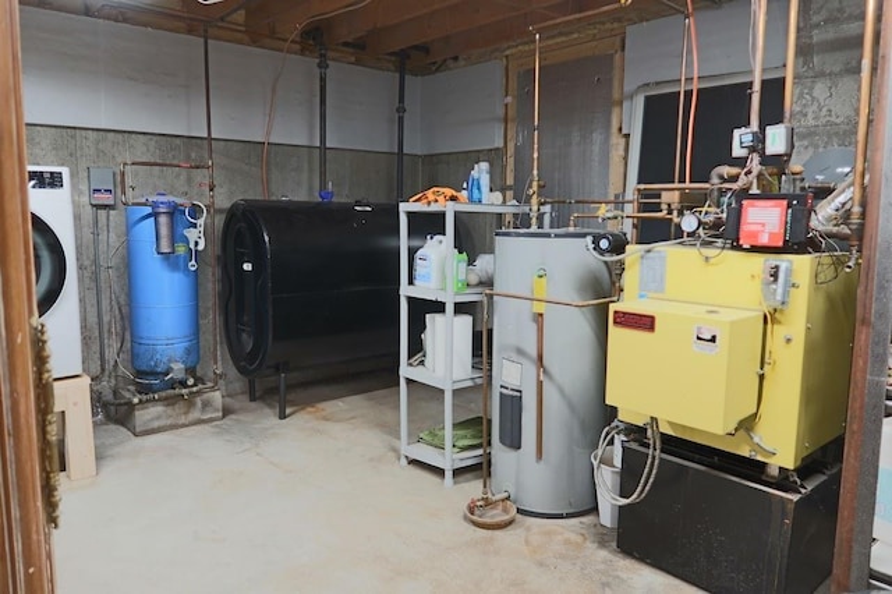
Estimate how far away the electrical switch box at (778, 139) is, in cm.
218.2
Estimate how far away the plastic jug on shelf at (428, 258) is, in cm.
330.3
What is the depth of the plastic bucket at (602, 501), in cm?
278.5
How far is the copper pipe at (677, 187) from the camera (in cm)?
262.2
